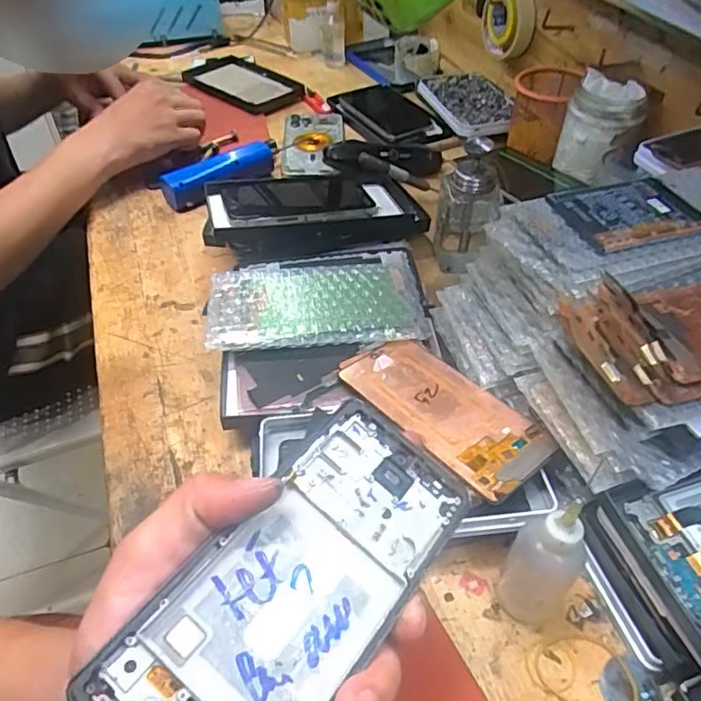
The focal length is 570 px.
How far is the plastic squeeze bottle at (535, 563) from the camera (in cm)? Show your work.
Edge pixels: (579, 501), (515, 620)
Physical size: about 7.4 cm
Apparent size = sqrt((579 - 515)^2 + (620 - 501)^2) = 135 px
Distance = focal length * physical size / apparent size = 570 * 7.4 / 135 = 31.2 cm
